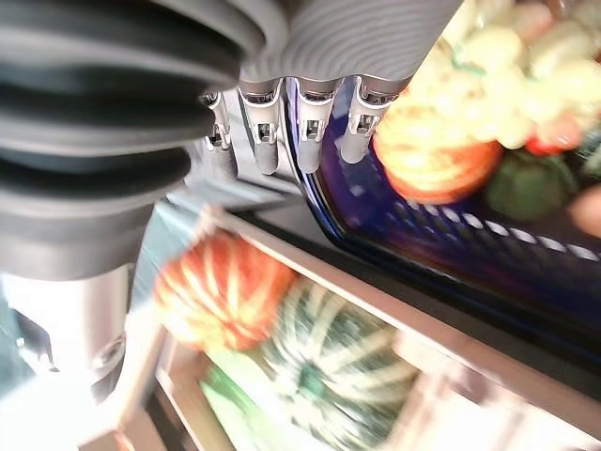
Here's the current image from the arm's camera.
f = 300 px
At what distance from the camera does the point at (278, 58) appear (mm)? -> 77
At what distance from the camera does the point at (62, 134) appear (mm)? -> 43
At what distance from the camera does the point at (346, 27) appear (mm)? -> 70
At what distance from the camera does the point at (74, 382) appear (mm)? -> 71
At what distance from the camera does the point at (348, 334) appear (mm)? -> 347
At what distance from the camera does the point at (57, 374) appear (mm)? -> 69
